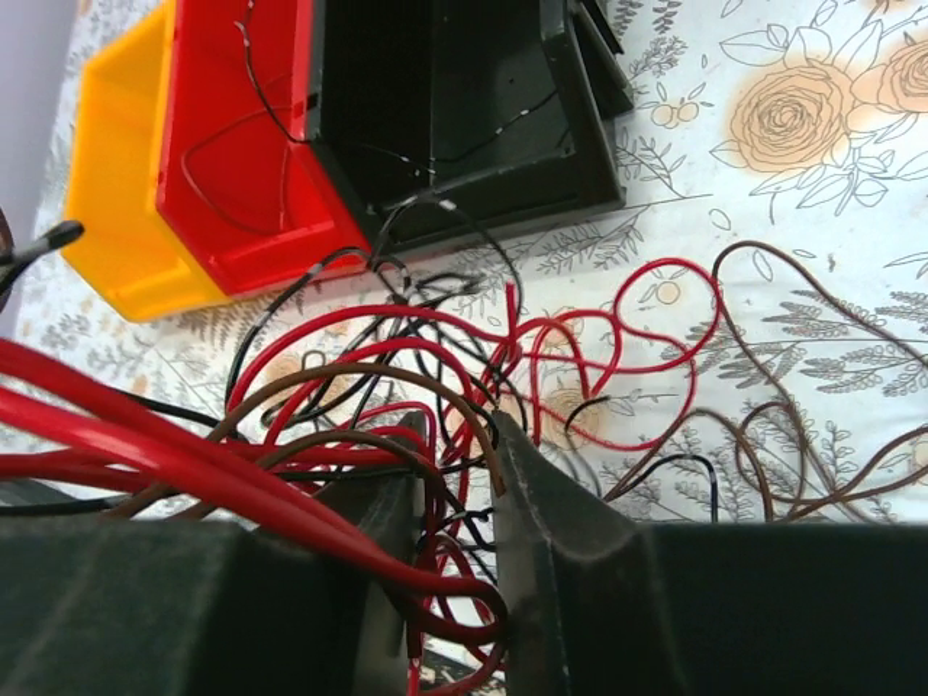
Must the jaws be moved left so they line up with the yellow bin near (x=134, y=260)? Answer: yep
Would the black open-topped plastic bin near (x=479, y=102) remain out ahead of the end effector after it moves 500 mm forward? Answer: nope
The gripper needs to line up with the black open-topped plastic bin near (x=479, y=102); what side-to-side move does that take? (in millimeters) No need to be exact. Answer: right: 8
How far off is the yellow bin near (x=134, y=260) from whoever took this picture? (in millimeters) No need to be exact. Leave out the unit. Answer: 406
